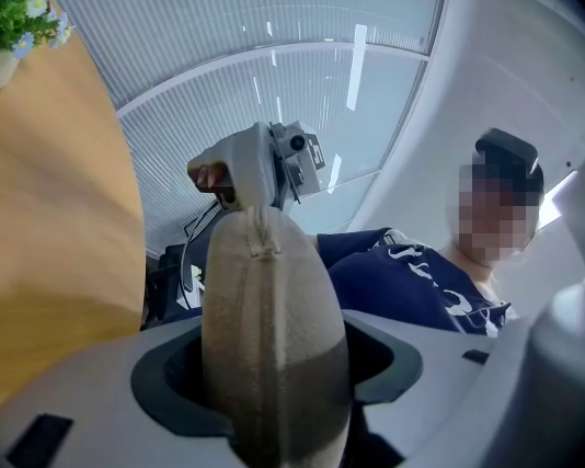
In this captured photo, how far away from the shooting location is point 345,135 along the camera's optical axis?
1.042m

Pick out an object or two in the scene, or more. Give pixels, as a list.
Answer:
- case [275,340]

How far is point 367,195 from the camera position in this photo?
82.44 inches

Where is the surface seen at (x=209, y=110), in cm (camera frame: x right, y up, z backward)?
(-34.7, 53.8, -56.0)

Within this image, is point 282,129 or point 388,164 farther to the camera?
point 388,164

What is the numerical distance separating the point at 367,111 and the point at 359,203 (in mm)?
1417

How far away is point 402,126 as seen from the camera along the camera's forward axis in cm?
113.4

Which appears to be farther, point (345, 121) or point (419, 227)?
point (419, 227)

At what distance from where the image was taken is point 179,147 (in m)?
0.628

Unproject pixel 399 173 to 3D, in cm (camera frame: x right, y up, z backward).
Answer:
(141.6, 78.8, -192.8)

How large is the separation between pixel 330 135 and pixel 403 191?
5.468ft

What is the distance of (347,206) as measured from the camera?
211.8cm

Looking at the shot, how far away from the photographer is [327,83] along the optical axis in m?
0.662

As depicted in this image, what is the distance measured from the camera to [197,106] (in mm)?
521

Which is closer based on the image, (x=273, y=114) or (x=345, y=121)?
(x=273, y=114)

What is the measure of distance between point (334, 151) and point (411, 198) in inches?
61.02

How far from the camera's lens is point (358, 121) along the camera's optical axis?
3.166ft

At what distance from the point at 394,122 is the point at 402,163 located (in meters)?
0.822
